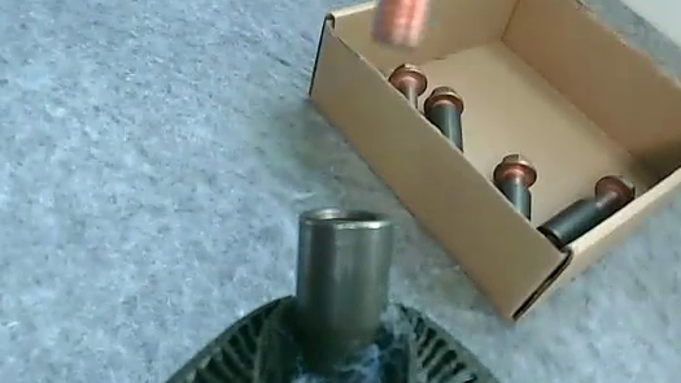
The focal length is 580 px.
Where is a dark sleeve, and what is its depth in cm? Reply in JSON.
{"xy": [346, 275], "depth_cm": 10.3}
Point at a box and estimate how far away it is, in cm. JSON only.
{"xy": [618, 87], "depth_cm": 32.5}
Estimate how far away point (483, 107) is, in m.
0.325
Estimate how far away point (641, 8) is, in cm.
45.4
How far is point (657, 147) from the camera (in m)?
0.320
